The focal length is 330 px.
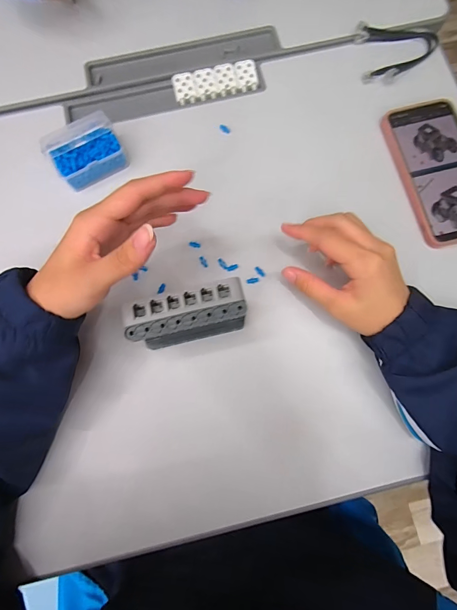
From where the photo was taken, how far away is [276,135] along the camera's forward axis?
383mm

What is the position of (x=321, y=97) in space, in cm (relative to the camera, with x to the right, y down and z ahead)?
(11.1, -24.7, 39.3)

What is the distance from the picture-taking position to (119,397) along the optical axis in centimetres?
32.4

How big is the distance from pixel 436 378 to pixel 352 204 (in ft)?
0.66

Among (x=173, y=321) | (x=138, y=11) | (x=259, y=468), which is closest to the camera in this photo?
(x=173, y=321)

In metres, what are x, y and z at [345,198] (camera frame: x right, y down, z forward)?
(0.131, -0.119, 0.369)

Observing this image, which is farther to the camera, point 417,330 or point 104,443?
point 104,443

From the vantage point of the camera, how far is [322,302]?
0.979 feet

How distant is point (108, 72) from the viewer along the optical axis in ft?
1.33

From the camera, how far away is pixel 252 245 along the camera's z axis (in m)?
0.36

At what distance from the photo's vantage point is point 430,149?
1.196 ft

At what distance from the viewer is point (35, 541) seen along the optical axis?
0.30m

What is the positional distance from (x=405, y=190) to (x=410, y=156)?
4.1 cm

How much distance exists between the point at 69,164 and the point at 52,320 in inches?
7.91

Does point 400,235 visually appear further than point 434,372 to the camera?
Yes

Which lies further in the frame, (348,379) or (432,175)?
(432,175)

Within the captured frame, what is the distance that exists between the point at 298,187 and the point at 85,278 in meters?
0.26

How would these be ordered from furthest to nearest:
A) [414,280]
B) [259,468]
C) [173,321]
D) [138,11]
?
[138,11]
[414,280]
[259,468]
[173,321]

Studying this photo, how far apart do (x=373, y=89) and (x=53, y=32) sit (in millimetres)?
416

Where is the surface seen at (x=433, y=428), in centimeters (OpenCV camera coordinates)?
(17.0, 10.3, 27.3)

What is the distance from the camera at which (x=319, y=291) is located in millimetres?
299

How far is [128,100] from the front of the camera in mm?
396

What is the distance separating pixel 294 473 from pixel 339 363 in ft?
0.36
